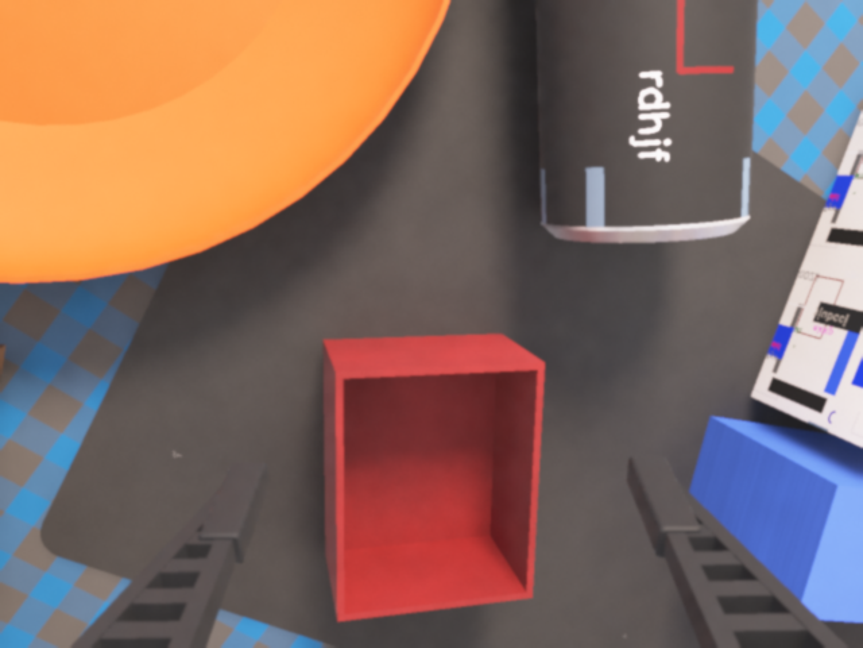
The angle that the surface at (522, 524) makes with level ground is 90°.
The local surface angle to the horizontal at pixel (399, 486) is 0°.
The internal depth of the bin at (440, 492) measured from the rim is 4 centimeters.
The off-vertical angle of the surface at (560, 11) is 16°.
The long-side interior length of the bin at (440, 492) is 8 centimeters.
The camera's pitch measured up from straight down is 18°.
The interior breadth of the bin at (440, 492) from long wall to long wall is 6 centimeters.
